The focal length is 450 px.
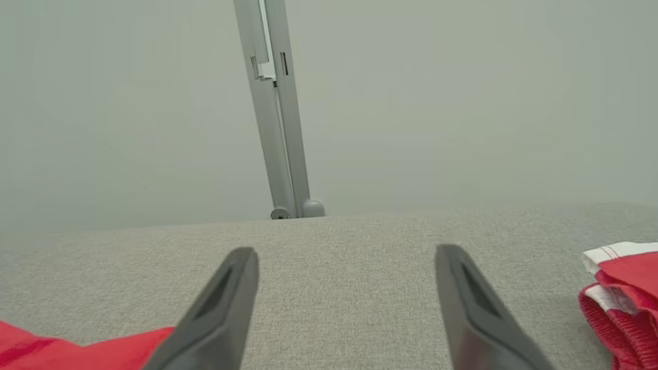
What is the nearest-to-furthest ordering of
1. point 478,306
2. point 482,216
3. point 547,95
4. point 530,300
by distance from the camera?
point 478,306 < point 530,300 < point 482,216 < point 547,95

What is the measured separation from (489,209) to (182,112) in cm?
52.7

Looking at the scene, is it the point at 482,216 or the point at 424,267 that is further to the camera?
the point at 482,216

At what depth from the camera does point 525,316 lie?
316 millimetres

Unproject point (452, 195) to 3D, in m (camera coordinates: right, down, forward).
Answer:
(0.218, 0.019, 0.792)

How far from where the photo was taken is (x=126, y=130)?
2.578 feet

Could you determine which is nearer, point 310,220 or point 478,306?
point 478,306

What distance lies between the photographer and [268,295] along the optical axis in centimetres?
36.6

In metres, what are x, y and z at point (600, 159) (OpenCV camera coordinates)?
(0.450, -0.042, 0.743)

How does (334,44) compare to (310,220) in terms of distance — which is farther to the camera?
(334,44)

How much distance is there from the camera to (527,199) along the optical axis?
78.2 centimetres

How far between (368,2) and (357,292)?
483mm

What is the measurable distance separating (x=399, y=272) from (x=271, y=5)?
1.613ft

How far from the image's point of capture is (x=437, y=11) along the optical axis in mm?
677

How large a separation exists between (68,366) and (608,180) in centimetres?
81.1

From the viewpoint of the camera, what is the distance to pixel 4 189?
0.85 m

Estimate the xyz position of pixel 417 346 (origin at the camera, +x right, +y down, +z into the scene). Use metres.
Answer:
(0.060, 0.111, 0.297)

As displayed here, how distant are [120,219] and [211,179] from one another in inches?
8.45

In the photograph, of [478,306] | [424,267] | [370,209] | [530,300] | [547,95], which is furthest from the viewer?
[370,209]

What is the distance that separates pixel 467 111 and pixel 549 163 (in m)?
0.17

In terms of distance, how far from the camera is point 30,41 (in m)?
0.74

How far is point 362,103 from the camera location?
746 millimetres

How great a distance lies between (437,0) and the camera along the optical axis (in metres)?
0.67
